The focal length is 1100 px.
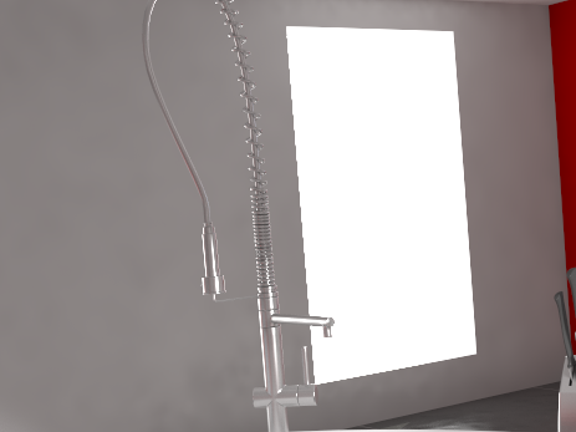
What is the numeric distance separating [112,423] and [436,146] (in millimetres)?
2963

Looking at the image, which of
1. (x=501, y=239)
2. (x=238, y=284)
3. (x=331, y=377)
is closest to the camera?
(x=238, y=284)

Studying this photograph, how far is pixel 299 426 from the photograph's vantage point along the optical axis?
6.40m

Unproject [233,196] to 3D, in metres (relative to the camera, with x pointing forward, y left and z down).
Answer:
(6.22, 0.31, -0.11)

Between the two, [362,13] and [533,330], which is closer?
[362,13]

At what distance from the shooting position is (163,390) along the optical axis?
19.4ft

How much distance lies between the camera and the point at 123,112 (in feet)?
19.3

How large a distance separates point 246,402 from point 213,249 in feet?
14.1

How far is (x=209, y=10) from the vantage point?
6191 millimetres

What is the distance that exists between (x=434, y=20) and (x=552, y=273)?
194cm

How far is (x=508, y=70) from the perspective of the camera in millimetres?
7453

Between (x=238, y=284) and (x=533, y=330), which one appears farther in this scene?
(x=533, y=330)

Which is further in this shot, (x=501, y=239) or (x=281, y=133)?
(x=501, y=239)

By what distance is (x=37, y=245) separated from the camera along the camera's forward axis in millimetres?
5576

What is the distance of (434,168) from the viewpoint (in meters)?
7.42

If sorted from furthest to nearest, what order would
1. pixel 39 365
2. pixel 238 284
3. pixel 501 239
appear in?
pixel 501 239
pixel 238 284
pixel 39 365

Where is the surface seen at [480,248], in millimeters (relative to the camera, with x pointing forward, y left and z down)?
(7257, -1271, 215)

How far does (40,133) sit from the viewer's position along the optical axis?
561cm

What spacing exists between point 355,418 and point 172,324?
139 centimetres

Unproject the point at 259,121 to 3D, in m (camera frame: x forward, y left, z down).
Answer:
(6.34, 0.16, -0.54)

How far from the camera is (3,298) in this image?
215 inches

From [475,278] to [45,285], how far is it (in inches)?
116

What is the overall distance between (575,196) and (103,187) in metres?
3.45
